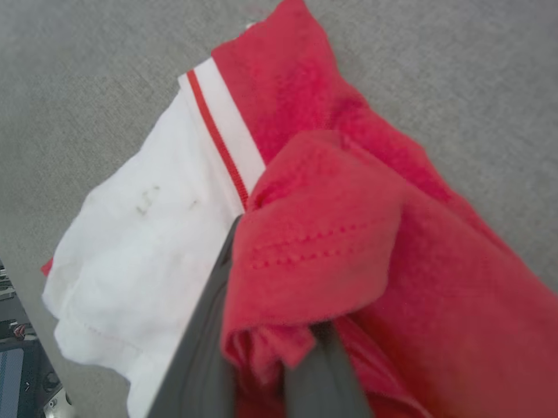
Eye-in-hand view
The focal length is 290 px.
> Checking: how far is the white sleeve at (140, 249) from my camera right now?
roughly 11 cm
> Work out whether the spot at (116, 110) or the spot at (197, 92) is the more distant one.
the spot at (116, 110)
> Tell me how far into the scene the spot at (1, 242) sits, measured from the camera.
roughly 17 cm
